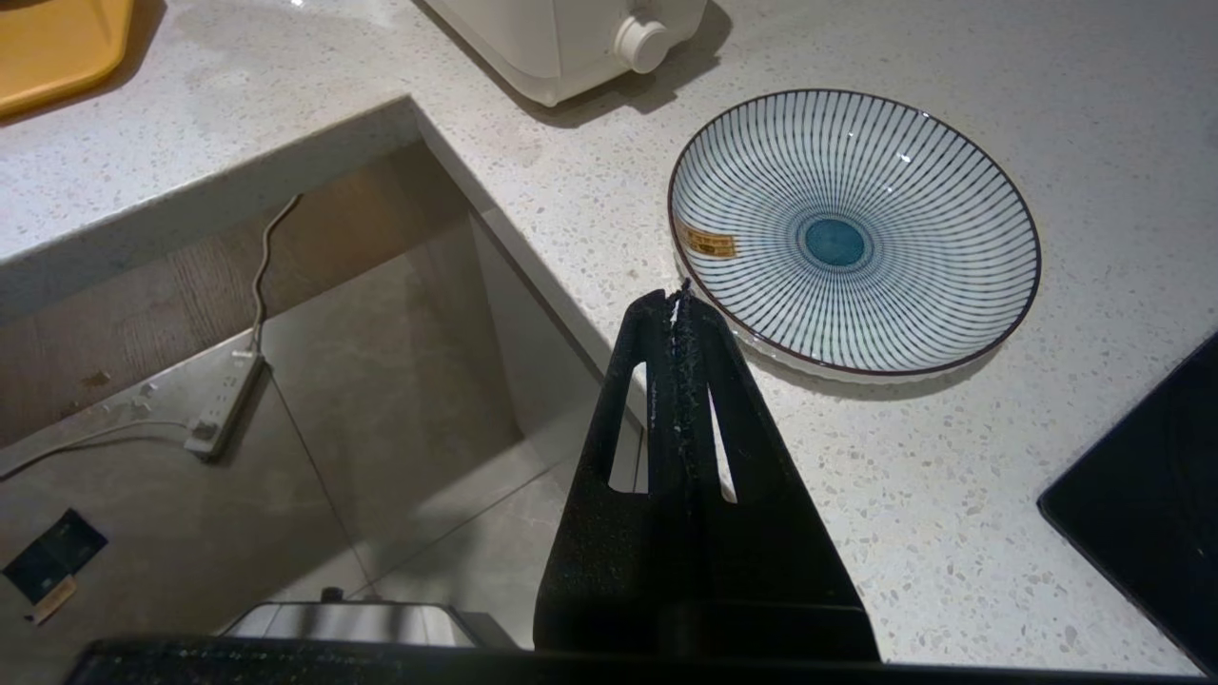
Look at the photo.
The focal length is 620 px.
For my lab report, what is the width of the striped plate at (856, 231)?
roughly 179 mm
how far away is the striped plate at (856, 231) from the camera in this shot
roughly 329 mm
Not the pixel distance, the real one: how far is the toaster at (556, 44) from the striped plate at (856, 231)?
roughly 188 mm
